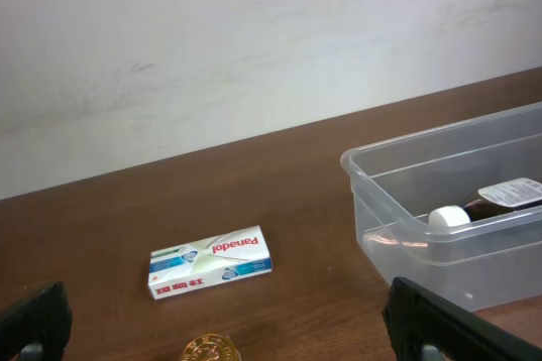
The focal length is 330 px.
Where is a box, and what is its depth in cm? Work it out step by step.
Position in the image: (222, 259)
Edge pixels: (149, 276), (267, 248)
Span in pixels = sqrt((267 - 149)^2 + (276 - 248)^2) = 121 px
Actual span: about 12.1 cm
Depth = focal length * actual span / span in pixels = 330 * 12.1 / 121 = 33.0 cm
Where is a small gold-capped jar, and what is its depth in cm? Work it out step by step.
Position in the image: (217, 346)
Edge pixels: (186, 347), (235, 347)
Span in pixels = 235 - 186 = 49 px
Actual span: about 3.4 cm
Depth = focal length * actual span / span in pixels = 330 * 3.4 / 49 = 22.9 cm
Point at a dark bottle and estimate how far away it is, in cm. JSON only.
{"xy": [520, 194], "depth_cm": 30.1}
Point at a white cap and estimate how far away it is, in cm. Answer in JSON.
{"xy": [448, 216], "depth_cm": 28.5}
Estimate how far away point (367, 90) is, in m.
0.631
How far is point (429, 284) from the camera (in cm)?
23.6
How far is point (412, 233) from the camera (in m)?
0.215
